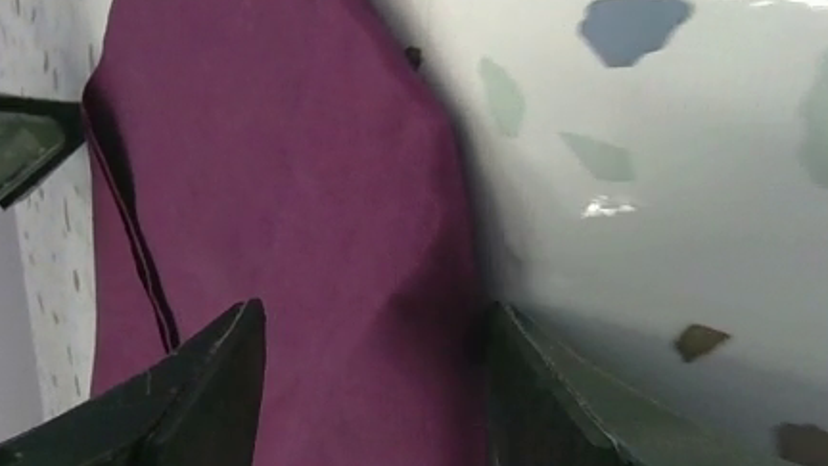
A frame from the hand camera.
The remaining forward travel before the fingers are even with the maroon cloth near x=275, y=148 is 72mm.
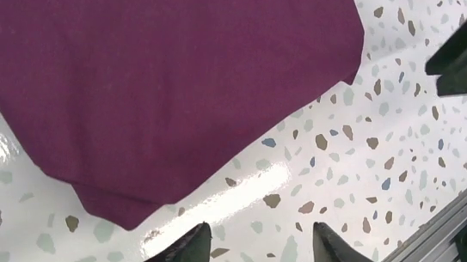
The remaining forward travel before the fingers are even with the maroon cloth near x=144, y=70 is 134mm.
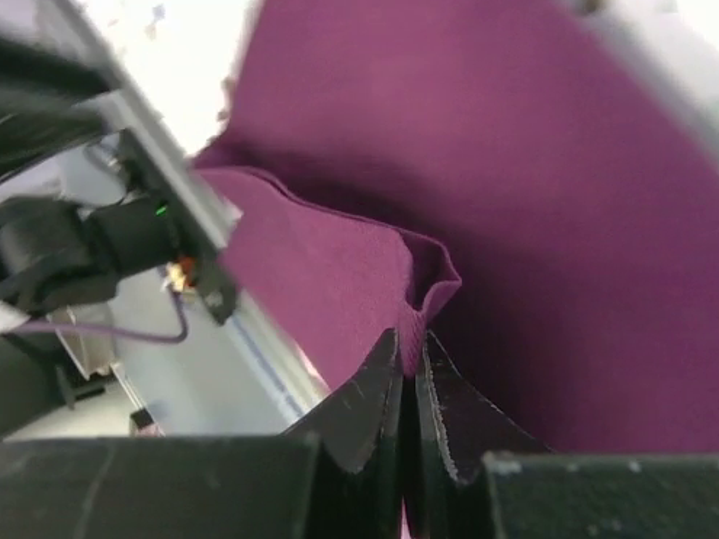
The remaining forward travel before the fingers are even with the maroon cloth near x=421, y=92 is 79mm.
